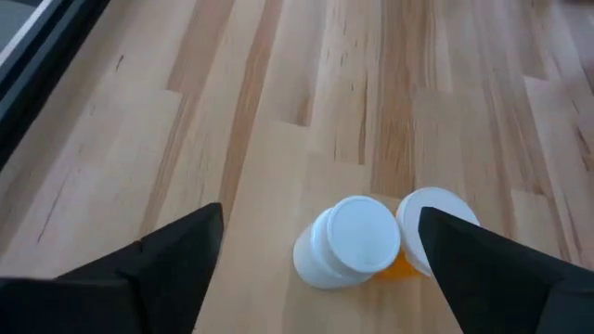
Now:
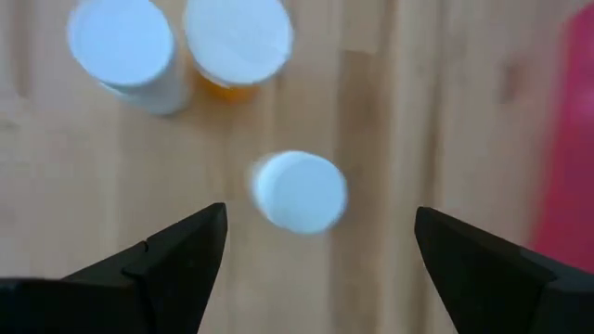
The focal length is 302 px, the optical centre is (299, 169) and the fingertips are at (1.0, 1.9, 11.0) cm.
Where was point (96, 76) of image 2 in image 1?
[340, 260]
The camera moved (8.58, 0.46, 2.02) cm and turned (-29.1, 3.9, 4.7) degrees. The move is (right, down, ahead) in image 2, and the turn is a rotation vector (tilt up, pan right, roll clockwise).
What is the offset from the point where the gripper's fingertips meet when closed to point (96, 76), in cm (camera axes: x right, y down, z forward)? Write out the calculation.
Same point in image 1: (340, 260)
Lens distortion: small
With the camera's turn undone = (340, 260) rotated by (29.1, -3.9, -4.7) degrees = (319, 100)
Parallax in x = 319 - 96 = 223 px
Pixels from centre = 319 - 299 = 20 px
Depth = (focal length * move right - pixels from centre * move ahead) / parallax = (302 * 8.58 - 20 * 2.02) / 223 = (2591.16 - 40.4) / 223 = 2550.76 / 223 = 11.4 cm
Right of the camera = (x - centre x) * depth / focal length = (96 - 299) * 11.4 / 302 = -7.7 cm
Down from the camera = (y - centre y) * depth / focal length = (76 - 169) * 11.4 / 302 = -3.5 cm
Offset = (right, down, depth) - fingertips = (-7.7, -3.5, 11.4) - (1.0, 1.9, 11.0) = (-8.7, -5.4, 0.4) cm
Would the fingertips close on that exact spot? no
